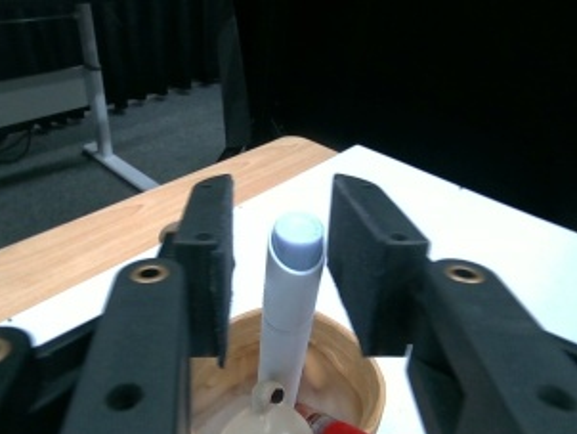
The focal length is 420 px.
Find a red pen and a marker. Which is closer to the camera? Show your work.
Red pen: pixel (329, 431), depth ≈ 11.4 cm
Marker: pixel (295, 260), depth ≈ 8.0 cm
Compare the depths: 8.0 < 11.4
Closer: marker
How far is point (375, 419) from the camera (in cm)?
13.8
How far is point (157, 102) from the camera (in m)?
2.387
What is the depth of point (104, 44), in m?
2.009
